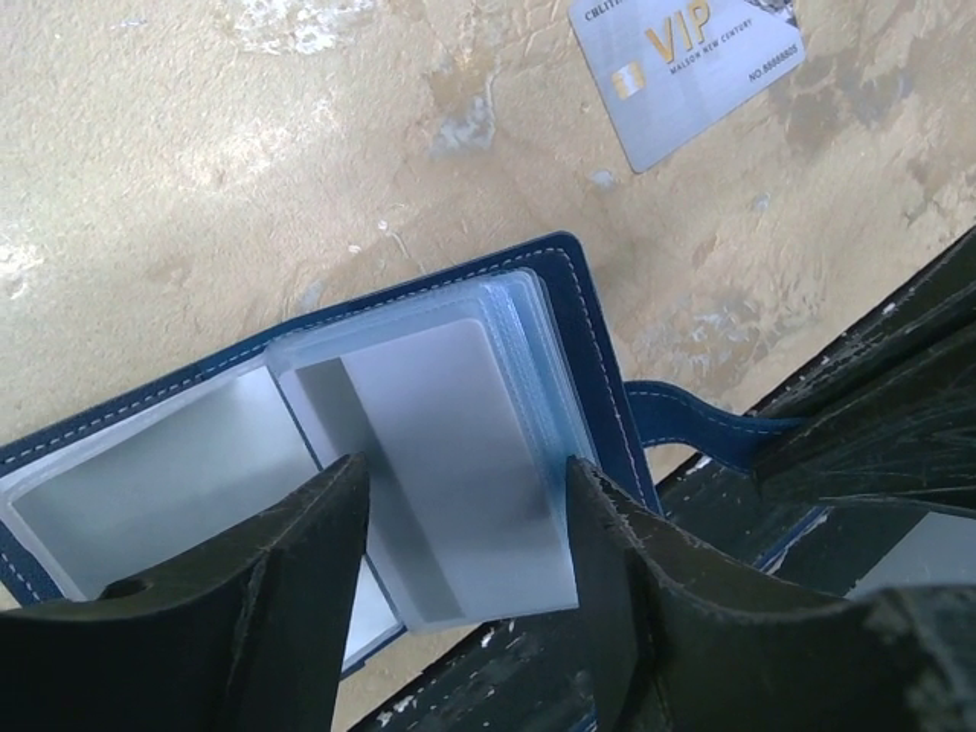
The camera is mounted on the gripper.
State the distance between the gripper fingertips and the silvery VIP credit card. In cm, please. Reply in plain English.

The gap is 14.5 cm.

